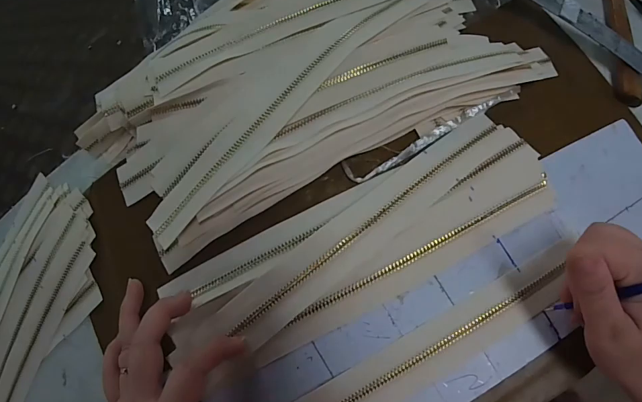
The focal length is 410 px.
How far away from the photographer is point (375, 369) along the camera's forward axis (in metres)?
0.232

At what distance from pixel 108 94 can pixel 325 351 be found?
0.864ft

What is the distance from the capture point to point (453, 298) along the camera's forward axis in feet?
0.788

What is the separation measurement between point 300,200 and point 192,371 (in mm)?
129

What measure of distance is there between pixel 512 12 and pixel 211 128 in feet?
0.917

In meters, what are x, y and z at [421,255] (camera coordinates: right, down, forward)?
(0.063, 0.034, 0.252)

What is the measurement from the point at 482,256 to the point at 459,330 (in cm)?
5.0

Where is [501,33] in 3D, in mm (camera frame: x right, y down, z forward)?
(143, -150, 311)

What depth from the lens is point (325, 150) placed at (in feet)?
0.915

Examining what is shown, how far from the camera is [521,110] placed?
0.283 m

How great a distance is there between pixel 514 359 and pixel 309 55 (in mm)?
255

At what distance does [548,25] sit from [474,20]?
3.20 inches

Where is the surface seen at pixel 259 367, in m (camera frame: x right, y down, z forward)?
(-0.042, 0.101, 0.243)

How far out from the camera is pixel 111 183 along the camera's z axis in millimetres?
306

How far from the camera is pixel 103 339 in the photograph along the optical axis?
0.269 meters

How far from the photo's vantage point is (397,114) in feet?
0.932

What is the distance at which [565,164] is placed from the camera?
26.1 cm

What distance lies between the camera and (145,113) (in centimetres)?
29.7
